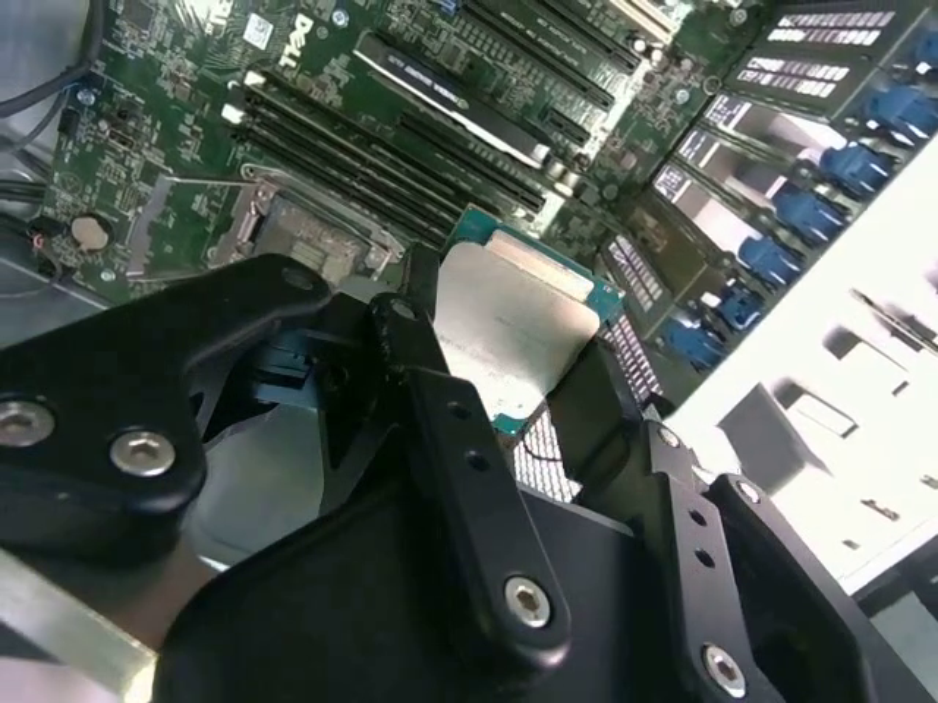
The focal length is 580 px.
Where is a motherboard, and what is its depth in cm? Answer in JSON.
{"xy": [327, 132], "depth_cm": 30.7}
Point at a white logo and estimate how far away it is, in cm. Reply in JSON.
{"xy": [301, 28], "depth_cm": 28.4}
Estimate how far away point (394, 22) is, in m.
0.28
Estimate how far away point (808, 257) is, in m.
0.20
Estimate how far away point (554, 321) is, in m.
0.14
